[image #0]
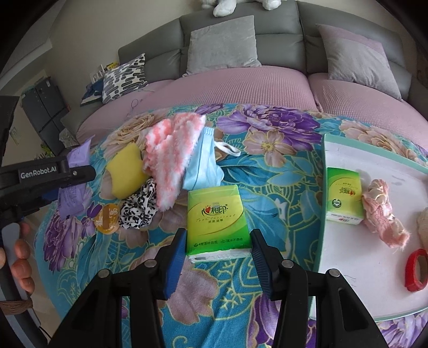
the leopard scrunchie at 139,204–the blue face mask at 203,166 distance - 0.077 m
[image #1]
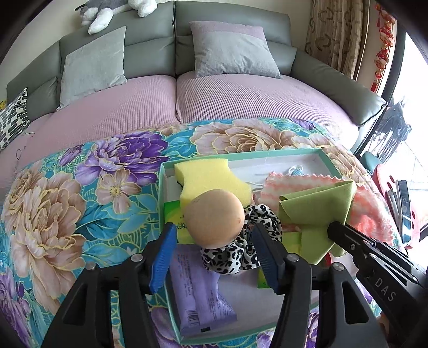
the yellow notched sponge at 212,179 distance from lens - 0.184 m
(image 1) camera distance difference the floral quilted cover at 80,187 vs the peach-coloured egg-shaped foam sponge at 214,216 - 0.104 m
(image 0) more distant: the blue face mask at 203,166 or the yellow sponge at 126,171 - the yellow sponge
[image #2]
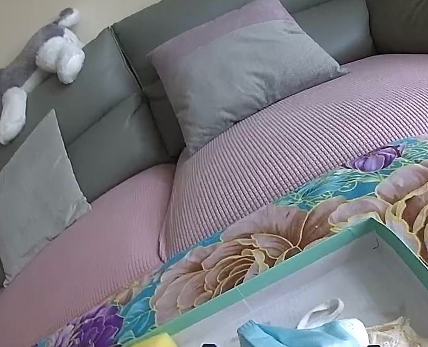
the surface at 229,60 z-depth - 0.762 m
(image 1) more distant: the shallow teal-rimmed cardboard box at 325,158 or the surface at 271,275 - the shallow teal-rimmed cardboard box at 325,158
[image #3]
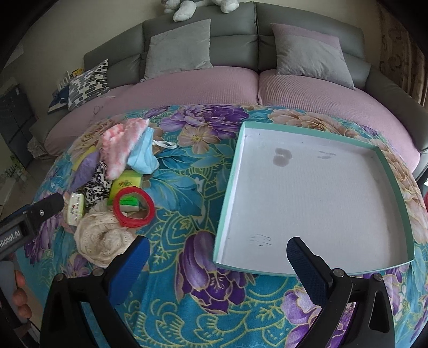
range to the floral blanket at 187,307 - 0.139 m
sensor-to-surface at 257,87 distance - 0.564 m
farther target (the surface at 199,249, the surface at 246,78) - the surface at 246,78
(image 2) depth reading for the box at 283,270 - 0.240 m
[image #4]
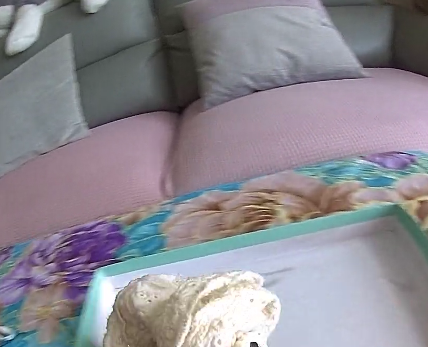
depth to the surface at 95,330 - 0.238 m
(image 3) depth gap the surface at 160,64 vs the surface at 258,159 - 0.399 m
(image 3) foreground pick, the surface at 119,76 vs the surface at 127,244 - the surface at 127,244
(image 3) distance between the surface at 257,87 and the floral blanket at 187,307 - 0.713 m
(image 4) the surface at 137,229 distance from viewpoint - 0.380 m
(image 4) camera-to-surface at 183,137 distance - 0.674 m
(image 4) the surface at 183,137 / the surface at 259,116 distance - 0.165 m
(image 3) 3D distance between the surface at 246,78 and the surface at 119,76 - 0.955 m
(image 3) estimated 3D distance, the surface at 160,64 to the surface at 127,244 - 0.891 m
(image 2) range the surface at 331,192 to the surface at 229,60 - 0.527 m
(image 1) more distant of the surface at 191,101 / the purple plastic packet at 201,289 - the surface at 191,101
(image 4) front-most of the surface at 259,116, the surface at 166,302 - the surface at 166,302
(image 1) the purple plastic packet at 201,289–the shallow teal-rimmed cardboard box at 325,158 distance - 0.297 m
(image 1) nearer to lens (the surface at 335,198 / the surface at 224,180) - the surface at 335,198
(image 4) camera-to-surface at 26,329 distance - 0.275 m
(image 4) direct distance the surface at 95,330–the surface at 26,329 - 0.113 m
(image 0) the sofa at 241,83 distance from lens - 0.456 m
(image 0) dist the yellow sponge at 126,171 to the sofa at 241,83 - 0.448 m
